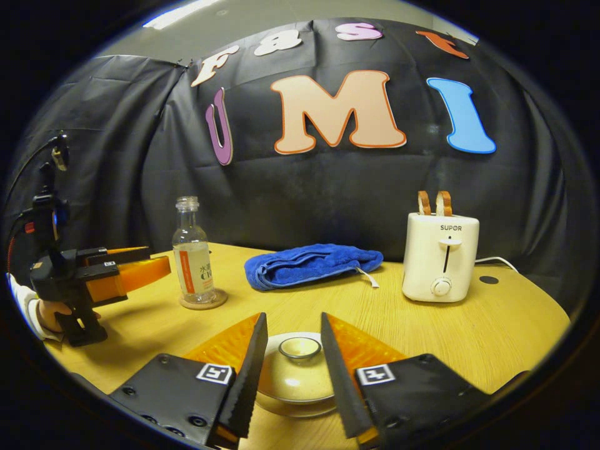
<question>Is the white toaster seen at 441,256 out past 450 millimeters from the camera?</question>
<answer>Nope</answer>
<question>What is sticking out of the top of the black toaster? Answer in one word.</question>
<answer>Bread, though the toaster is white, not black.</answer>
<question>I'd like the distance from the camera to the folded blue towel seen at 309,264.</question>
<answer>Approximately 476 millimeters</answer>
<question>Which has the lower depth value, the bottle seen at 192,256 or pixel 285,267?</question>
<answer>The bottle seen at 192,256</answer>
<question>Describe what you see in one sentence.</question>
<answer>My gripper's two jaws are over a lidded pot or bowl on a wooden table, with a clear bottle, a folded cloth and a toaster behind it, and colorful letters on a black curtain in the background.</answer>
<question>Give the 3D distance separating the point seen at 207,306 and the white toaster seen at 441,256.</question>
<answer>Approximately 407 millimeters</answer>
